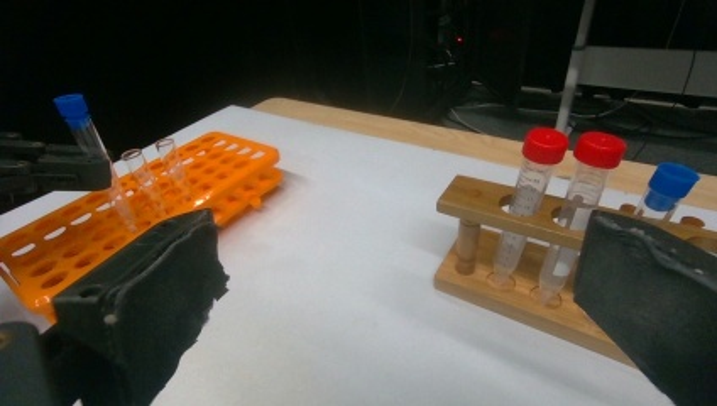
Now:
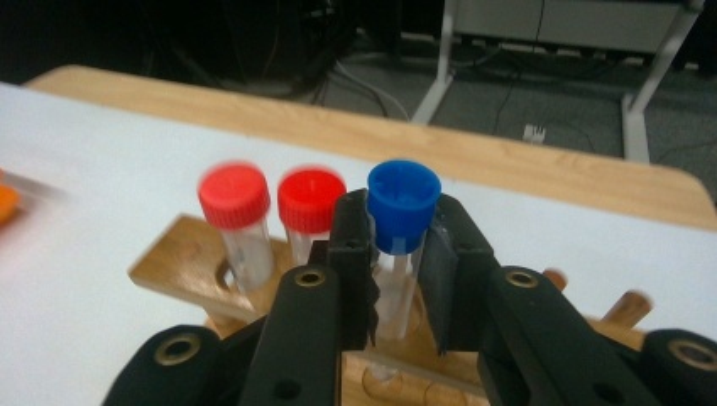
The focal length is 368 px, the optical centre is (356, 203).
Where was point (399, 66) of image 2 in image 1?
[514, 116]
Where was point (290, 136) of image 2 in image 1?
[462, 153]
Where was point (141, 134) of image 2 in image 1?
[348, 143]
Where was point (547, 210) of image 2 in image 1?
out of view
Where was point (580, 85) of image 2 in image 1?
out of view
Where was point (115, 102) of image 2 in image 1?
[316, 122]
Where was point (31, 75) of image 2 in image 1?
[215, 108]
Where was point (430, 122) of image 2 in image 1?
hidden
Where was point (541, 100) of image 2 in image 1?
[678, 156]
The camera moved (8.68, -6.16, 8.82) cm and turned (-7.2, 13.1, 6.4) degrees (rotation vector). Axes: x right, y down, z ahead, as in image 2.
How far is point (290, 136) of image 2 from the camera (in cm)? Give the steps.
Same point in image 1: (462, 153)
Lens distortion: small
Corrected for the turn = (462, 153) rotated by (7.2, -13.1, -6.4) degrees = (368, 101)
Disparity in x = 368 − 290 = 78 px
Pixels from centre = 368 − 356 = 12 px
Depth = (focal length × move right − pixels from centre × move ahead) / disparity = (368 × 8.68 − 12 × 8.82) / 78 = (3194.24 − 105.84) / 78 = 3088.4 / 78 = 39.6 cm
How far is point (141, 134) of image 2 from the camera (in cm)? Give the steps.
Same point in image 1: (348, 143)
Lens distortion: small
Corrected for the turn = (348, 143) rotated by (7.2, -13.1, -6.4) degrees = (251, 97)
Disparity in x = 251 − 141 = 110 px
Pixels from centre = 251 − 356 = -105 px
Depth = (focal length × move right − pixels from centre × move ahead) / disparity = (368 × 8.68 − (-105) × 8.82) / 110 = (3194.24 − (-926.1)) / 110 = 4120.34 / 110 = 37.5 cm
